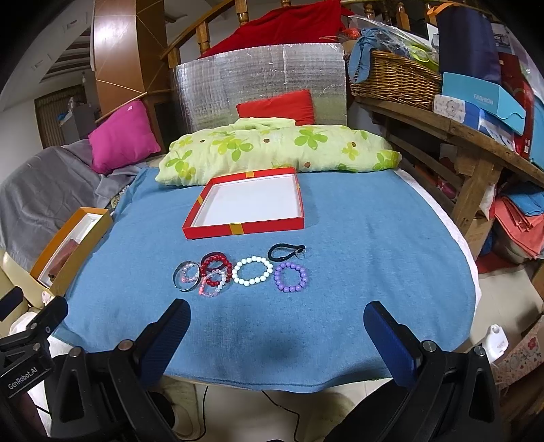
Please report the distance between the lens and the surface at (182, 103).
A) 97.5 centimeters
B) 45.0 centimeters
A) 97.5 centimeters
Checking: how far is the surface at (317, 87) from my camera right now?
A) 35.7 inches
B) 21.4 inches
A) 35.7 inches
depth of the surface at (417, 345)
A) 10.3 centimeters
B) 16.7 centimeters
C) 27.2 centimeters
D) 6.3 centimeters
D) 6.3 centimeters
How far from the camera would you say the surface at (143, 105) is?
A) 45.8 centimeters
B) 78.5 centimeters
B) 78.5 centimeters
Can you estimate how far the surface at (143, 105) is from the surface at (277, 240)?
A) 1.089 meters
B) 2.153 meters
A) 1.089 meters
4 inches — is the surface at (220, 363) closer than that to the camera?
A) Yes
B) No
B) No
